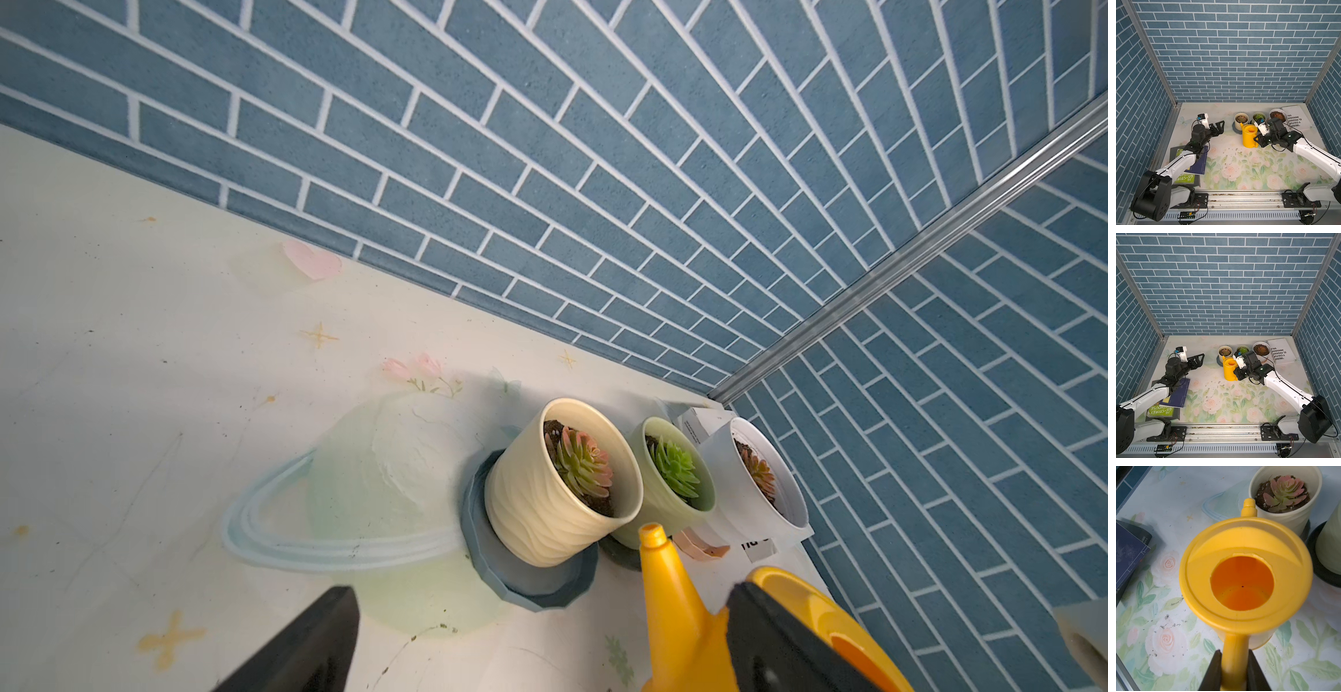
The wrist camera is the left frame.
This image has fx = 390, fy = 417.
The separation between the fingertips and the wide white pot at (x=725, y=478) measures 38.2 cm.
